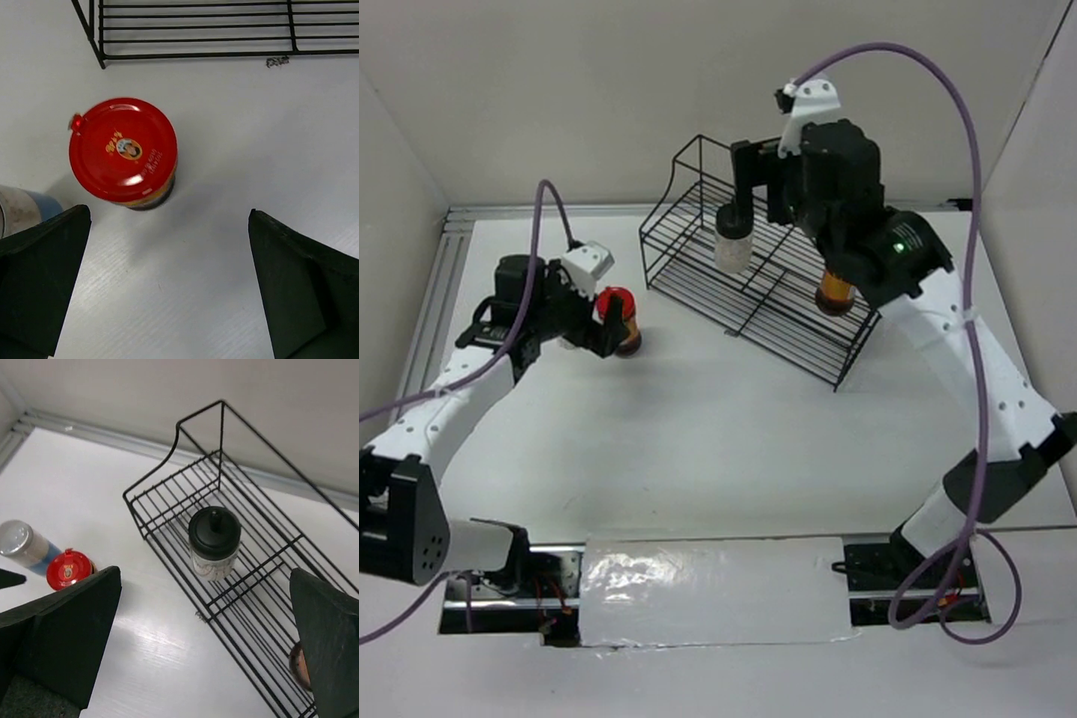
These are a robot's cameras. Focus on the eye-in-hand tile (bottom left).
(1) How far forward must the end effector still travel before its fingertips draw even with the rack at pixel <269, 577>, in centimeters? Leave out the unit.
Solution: 22.7
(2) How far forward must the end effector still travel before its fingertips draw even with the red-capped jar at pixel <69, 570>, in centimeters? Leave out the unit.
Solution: 15.9
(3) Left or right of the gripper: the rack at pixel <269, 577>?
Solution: right
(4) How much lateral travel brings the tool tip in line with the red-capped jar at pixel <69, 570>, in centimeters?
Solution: 21.4 left
